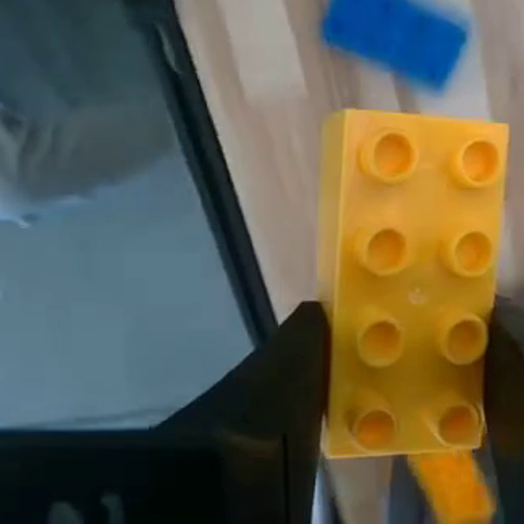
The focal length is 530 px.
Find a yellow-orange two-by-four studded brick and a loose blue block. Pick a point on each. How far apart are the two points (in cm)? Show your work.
Yellow-orange two-by-four studded brick: pixel (411, 249), depth ≈ 8.7 cm
Loose blue block: pixel (395, 26), depth ≈ 24.7 cm
Gap in the image plane ≈ 10.2 cm
Depth gap = 24.7 − 8.7 = 16.0 cm
Total distance = √(gap in the image plane² + depth gap²) = √(10.2² + 16.0²) = 19.0 cm
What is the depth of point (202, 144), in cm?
28.5
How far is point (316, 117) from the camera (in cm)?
27.7
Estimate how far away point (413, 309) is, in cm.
9.0
